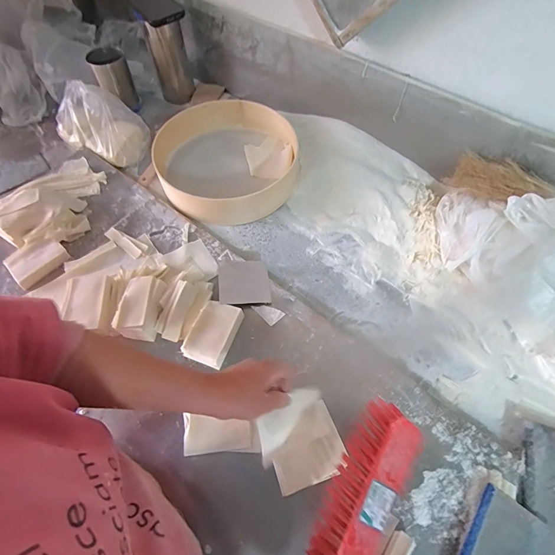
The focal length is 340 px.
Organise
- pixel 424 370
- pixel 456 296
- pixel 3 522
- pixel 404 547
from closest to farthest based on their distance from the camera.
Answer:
pixel 3 522, pixel 404 547, pixel 424 370, pixel 456 296

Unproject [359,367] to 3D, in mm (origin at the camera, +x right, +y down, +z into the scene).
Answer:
(128, 139, 526)

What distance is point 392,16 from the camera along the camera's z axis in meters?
0.562

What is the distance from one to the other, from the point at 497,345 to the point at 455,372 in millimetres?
95

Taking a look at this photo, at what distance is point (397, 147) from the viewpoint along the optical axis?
0.719m

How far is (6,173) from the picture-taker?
741mm

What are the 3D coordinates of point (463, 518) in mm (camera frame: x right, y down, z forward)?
(238, 309, 435)

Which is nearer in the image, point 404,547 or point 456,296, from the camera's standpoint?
point 404,547

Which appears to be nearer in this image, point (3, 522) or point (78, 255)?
point (3, 522)

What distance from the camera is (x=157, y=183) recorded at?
0.765m

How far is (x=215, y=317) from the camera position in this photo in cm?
54.1

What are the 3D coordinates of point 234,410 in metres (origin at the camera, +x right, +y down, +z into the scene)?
(-0.048, 0.148, 0.379)

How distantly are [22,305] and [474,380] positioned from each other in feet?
2.013

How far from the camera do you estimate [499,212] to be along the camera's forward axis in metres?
0.586

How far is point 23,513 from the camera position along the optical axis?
0.631 feet

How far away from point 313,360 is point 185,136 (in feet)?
1.892

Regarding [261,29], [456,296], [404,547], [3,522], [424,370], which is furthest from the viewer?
[261,29]

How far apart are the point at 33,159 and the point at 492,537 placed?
1.058 m

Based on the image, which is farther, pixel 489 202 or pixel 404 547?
pixel 489 202

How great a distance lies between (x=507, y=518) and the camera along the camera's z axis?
0.428 m

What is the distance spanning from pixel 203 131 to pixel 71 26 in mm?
485

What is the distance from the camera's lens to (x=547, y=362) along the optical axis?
55.4cm

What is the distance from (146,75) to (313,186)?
553 millimetres
